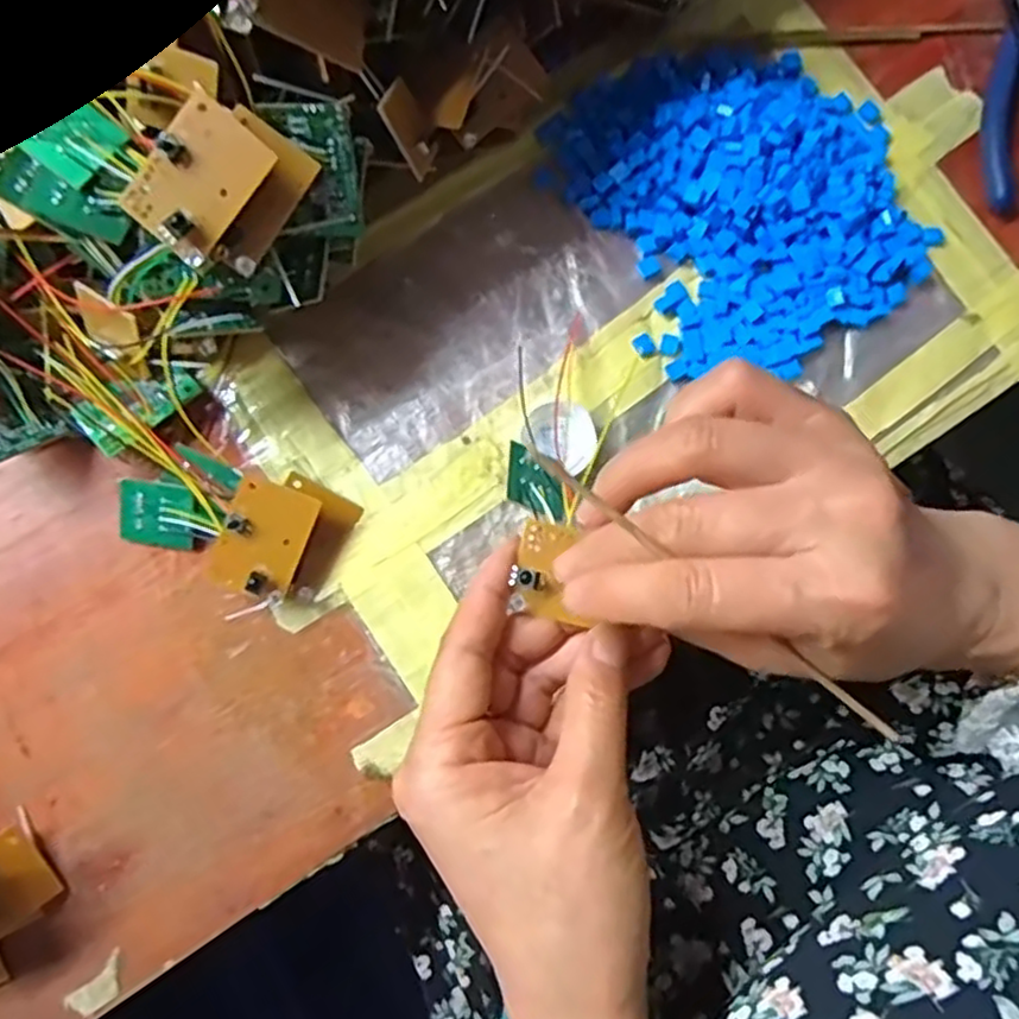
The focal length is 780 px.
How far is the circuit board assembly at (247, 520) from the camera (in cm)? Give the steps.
Endpoints: (122, 480), (314, 593)
True size ~ 8.6 cm
Size in pixels = sqrt((314 - 122)**2 + (593 - 480)**2) = 223 px
Depth = focal length * true size / size in pixels = 780 * 8.6 / 223 = 30.1 cm
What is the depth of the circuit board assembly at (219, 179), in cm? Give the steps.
Endpoints: (262, 119), (173, 252)
True size ~ 5.1 cm
Size in pixels = sqrt((262 - 173)**2 + (252 - 119)**2) = 160 px
Depth = focal length * true size / size in pixels = 780 * 5.1 / 160 = 24.9 cm
